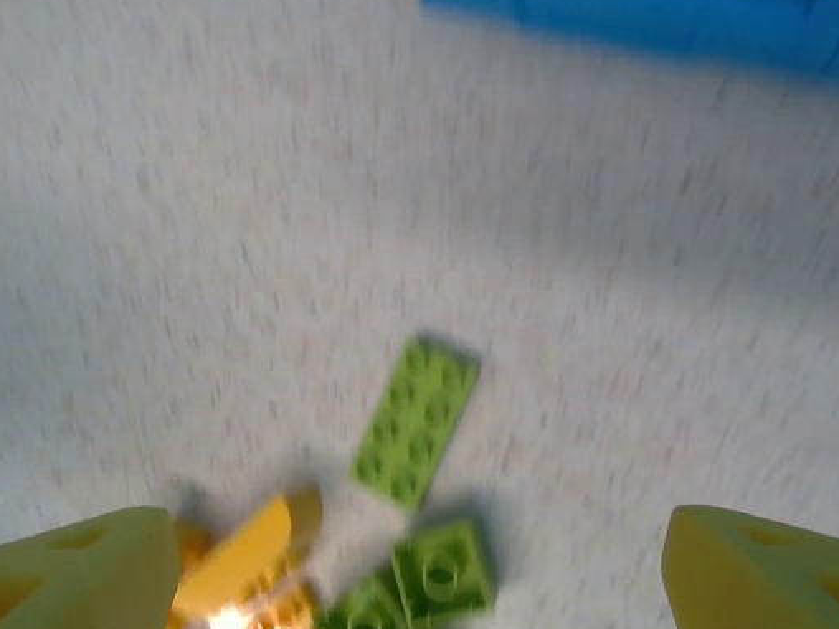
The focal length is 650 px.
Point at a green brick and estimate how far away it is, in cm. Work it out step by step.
Pixel: (445, 580)
Opposite edges: (428, 530), (456, 620)
Size in pixels = sqrt((456 - 428)^2 + (620 - 530)^2) = 94 px
Actual size ≈ 3.3 cm
Distance = focal length * actual size / size in pixels = 650 * 3.3 / 94 = 22.8 cm
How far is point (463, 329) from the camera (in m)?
0.270
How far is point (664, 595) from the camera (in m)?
0.235
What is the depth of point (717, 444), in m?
0.239
